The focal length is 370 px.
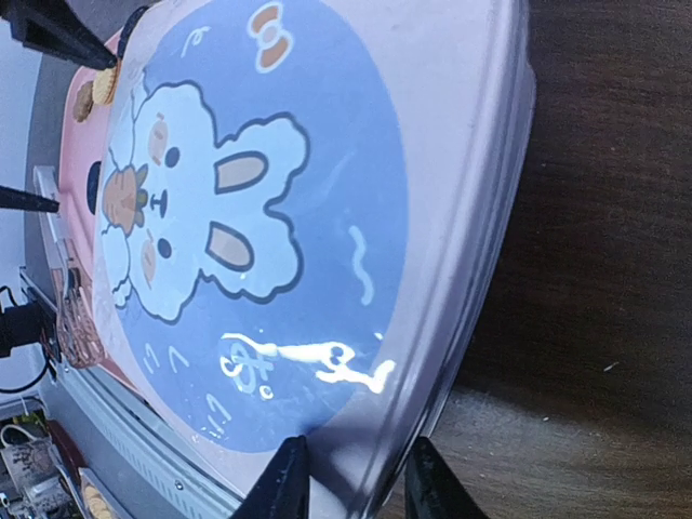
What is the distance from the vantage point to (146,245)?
0.125 meters

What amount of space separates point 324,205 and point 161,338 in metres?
0.089

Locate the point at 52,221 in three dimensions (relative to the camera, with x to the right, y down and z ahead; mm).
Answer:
(-301, -36, 283)

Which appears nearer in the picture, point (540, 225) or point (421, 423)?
point (421, 423)

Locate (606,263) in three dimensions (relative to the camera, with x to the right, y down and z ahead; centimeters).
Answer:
(8.8, 0.2, 10.6)

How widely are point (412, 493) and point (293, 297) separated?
0.184 feet

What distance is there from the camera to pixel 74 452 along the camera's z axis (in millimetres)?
431

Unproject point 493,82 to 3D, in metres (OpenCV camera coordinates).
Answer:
(0.028, -0.034, 0.063)

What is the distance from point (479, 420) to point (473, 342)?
34 millimetres

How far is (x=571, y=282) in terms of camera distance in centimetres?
11.3

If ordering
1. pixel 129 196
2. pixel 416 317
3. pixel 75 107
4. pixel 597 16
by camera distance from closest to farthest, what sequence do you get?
pixel 416 317 < pixel 597 16 < pixel 129 196 < pixel 75 107

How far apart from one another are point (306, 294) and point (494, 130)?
0.055m

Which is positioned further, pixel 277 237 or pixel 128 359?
pixel 128 359

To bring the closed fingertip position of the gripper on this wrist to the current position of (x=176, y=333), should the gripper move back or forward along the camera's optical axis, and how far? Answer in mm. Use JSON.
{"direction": "forward", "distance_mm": 25}

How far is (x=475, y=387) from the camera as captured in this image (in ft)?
0.436

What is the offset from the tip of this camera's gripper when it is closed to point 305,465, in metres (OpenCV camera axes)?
(-0.014, -0.001, -0.008)

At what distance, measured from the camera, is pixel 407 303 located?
73 mm

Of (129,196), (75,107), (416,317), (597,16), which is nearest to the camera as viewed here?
(416,317)

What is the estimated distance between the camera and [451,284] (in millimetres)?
70

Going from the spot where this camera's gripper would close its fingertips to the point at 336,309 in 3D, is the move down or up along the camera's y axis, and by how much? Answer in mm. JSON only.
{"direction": "up", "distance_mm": 43}

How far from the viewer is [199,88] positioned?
0.105m

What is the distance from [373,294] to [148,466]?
353mm

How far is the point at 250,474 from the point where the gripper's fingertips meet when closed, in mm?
42

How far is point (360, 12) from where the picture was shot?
0.075 metres

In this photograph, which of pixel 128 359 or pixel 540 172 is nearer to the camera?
pixel 540 172

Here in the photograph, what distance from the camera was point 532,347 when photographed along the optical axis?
12.1 centimetres

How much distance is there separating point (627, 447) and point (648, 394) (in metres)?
0.024
